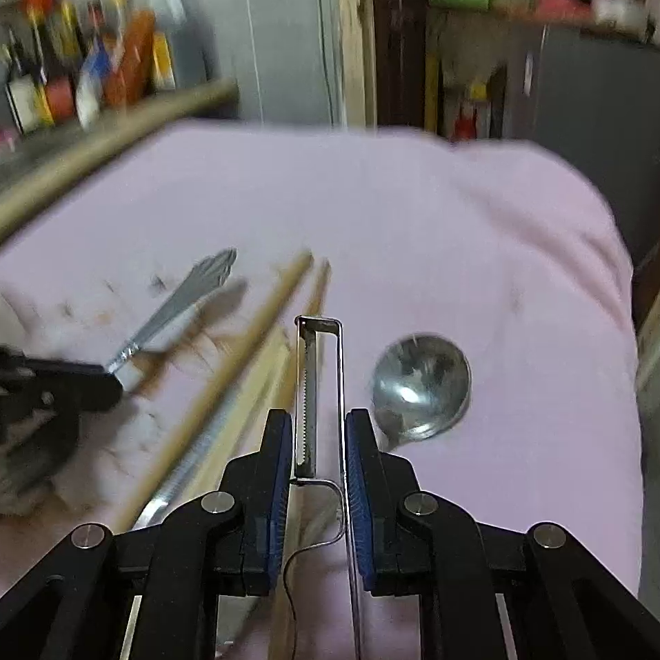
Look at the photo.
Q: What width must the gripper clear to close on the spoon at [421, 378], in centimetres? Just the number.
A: 4.3
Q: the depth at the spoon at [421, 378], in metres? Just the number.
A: 0.166
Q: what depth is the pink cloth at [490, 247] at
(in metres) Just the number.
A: 0.244
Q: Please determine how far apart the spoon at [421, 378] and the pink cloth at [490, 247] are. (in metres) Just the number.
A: 0.122
